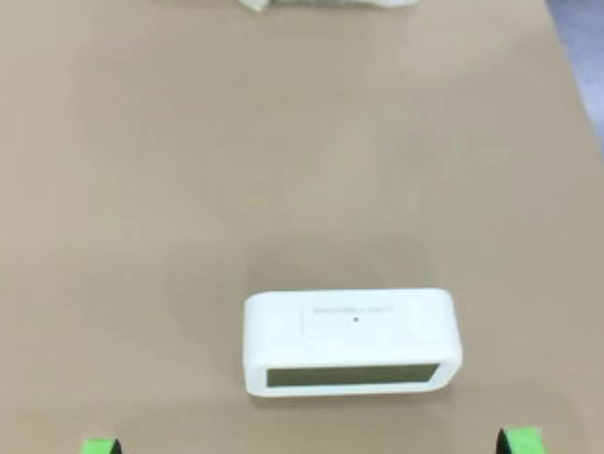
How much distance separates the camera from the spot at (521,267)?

0.515 m.

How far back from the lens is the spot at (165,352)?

0.469 m.

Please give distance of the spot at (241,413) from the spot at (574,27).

1.895 m.

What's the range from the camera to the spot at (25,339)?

0.467 m.

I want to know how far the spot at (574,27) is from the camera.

1.957 m.

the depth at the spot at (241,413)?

0.451 m.

